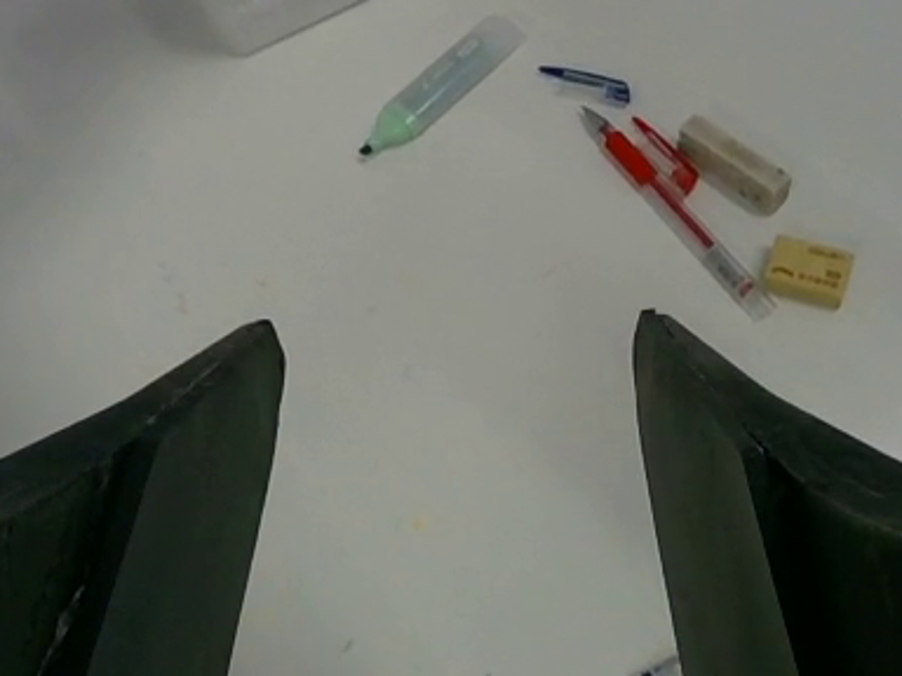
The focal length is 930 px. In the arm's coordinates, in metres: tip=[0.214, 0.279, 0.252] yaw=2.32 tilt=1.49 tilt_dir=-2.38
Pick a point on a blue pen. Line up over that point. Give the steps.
Blue pen: pixel (616, 90)
Going straight down, the gripper lands at: (585, 629)
Offset right in the picture ≈ 0.034 m
Offset up in the picture ≈ 0.240 m
Picture right, in the arm's axes = (cos(yaw), sin(yaw)) = (cos(2.32), sin(2.32)) = (-0.681, 0.732)
Picture up, in the arm's axes = (-sin(yaw), cos(yaw)) = (-0.732, -0.681)
Move = offset right × picture right + offset up × picture up = 0.034 × (-0.681, 0.732) + 0.240 × (-0.732, -0.681) = (-0.199, -0.139) m
Goal = tip + move = (0.214, 0.279) + (-0.199, -0.139) = (0.015, 0.140) m
Length of the move = √((-0.199)² + (-0.139)²) = 0.243 m
Lined up to begin with (within 0.02 m)? 0.243 ≥ 0.02, so no
